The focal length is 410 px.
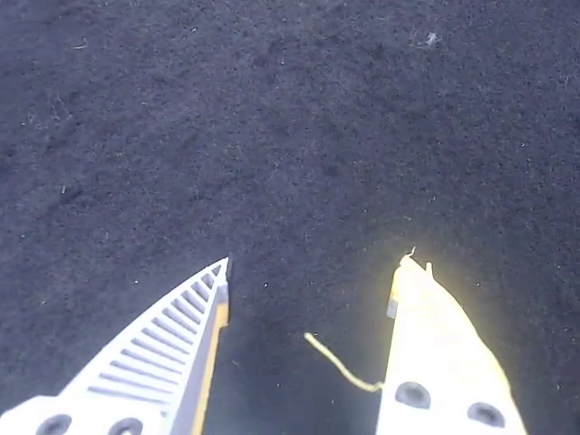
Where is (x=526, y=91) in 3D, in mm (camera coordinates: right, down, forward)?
(138, -68, 231)

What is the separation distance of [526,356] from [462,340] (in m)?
0.11

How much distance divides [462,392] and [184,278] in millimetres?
105

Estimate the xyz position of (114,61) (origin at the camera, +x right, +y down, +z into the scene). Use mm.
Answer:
(-73, -66, 182)

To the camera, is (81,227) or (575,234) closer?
(81,227)

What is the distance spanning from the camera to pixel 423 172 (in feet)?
0.64

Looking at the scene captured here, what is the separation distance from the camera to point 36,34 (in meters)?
0.18

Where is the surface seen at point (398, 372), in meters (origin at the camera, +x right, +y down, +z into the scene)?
(0.024, 0.033, 0.084)

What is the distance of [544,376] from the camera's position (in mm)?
171

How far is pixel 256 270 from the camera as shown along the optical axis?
0.16 m

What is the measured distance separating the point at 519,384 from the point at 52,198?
19.9cm

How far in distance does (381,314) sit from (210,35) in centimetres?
14.9

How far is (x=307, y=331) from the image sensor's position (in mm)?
158

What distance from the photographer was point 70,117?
16.9 cm

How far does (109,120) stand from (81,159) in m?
0.02

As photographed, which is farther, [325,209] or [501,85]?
[501,85]

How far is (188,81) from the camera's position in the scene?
186mm

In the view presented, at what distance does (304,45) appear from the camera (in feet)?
0.68

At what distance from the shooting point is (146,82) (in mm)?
182
